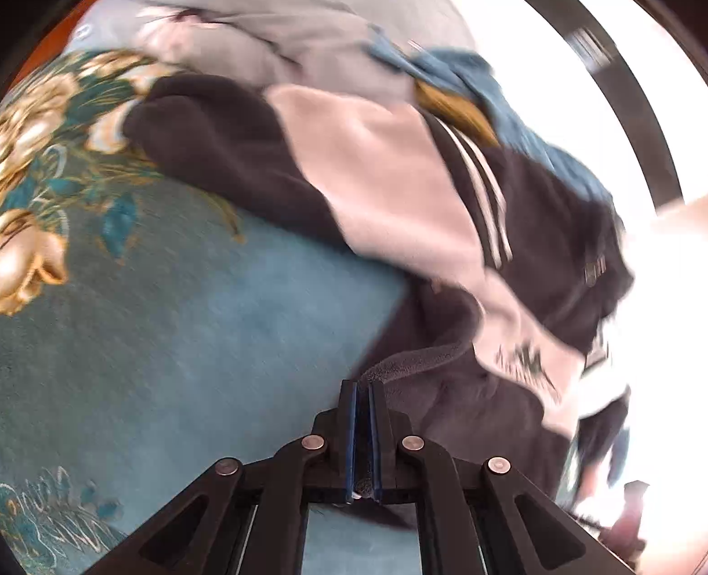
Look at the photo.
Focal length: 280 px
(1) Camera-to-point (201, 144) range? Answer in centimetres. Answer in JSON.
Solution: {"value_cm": 17.0}
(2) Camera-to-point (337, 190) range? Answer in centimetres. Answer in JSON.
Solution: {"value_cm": 19.4}
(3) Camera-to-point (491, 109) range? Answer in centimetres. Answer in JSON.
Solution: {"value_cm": 27.5}
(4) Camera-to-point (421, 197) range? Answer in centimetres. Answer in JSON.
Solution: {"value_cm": 20.6}
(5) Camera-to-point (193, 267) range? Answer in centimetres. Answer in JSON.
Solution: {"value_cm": 17.3}
